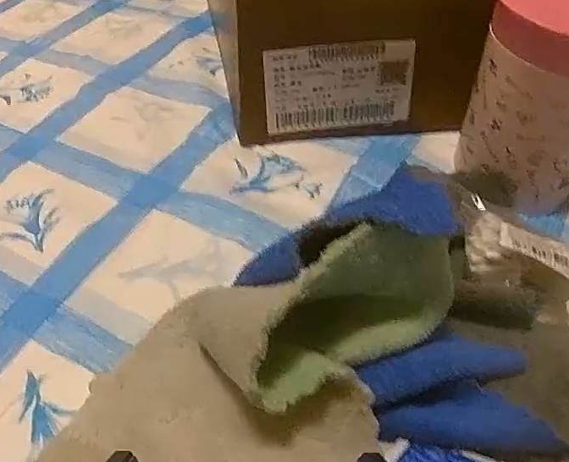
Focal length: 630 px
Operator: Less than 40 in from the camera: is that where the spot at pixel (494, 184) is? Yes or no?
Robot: Yes.
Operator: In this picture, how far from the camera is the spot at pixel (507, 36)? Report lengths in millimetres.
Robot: 342 mm.
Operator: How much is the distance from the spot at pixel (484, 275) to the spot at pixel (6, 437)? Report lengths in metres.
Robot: 0.257 m.
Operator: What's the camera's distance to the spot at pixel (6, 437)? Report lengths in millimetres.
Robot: 272 mm.
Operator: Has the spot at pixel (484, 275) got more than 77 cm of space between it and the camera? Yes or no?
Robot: No.
